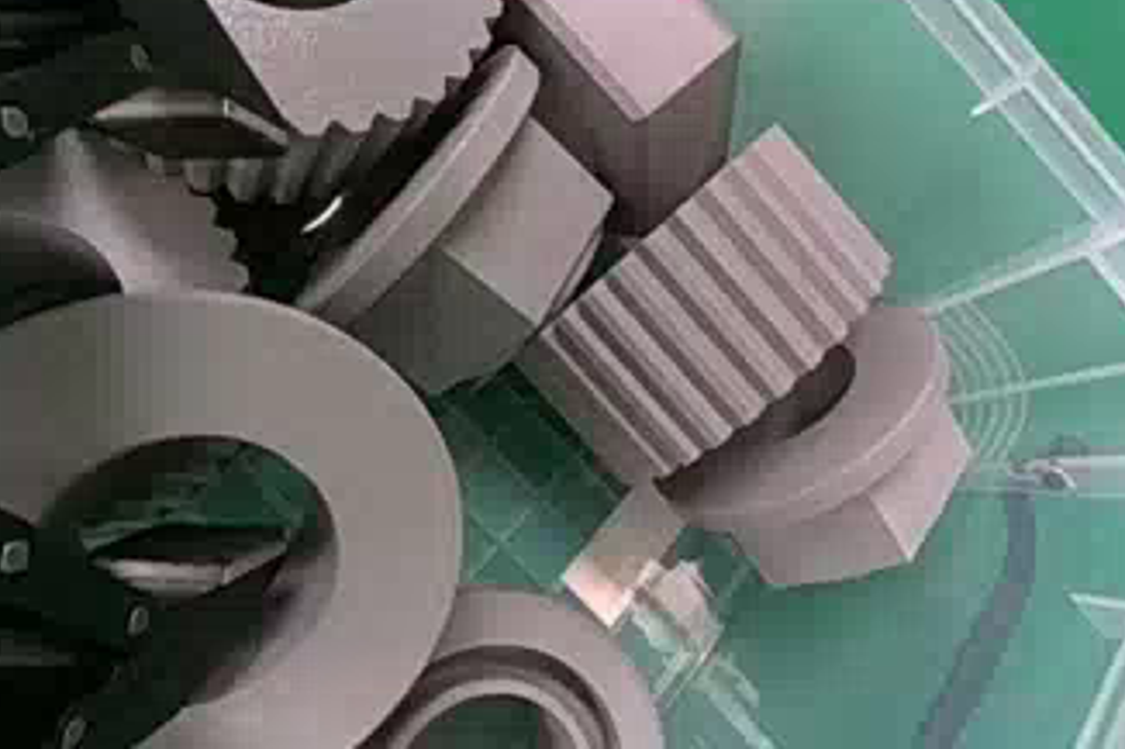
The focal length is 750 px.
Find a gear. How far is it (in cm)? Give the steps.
Position in the image: (81, 188)
Edge pixels: (104, 255), (152, 175)
Size in the image = sqrt((152 - 104)^2 + (255 - 175)^2) = 93 px
True size ≈ 2.2 cm
Distance = focal length * true size / size in the image = 750 * 2.2 / 93 = 17.7 cm
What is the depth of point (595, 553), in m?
0.258
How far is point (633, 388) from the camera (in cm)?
18.7
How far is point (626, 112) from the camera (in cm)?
19.9
